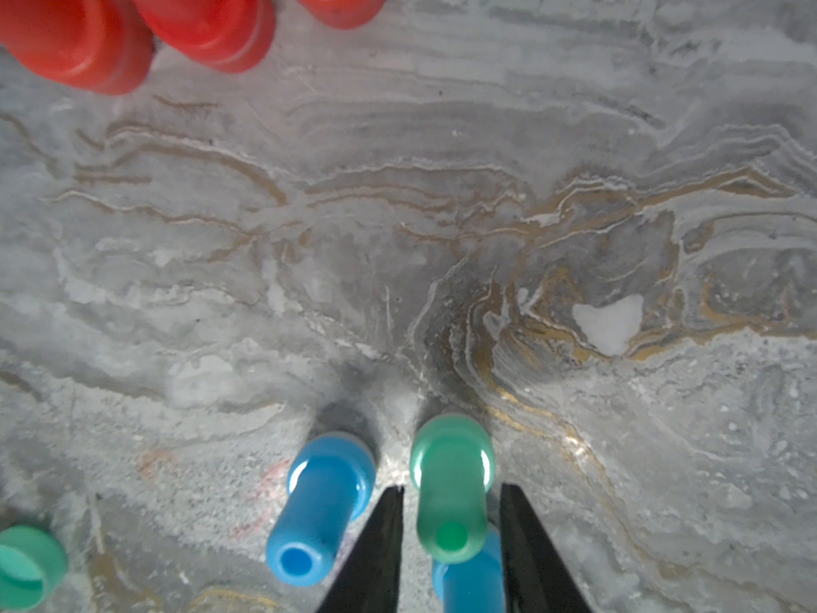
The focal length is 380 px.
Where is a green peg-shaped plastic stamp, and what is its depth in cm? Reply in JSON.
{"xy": [451, 450], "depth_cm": 10.6}
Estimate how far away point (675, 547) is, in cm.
13.3
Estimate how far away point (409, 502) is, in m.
0.129
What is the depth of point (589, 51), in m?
0.101
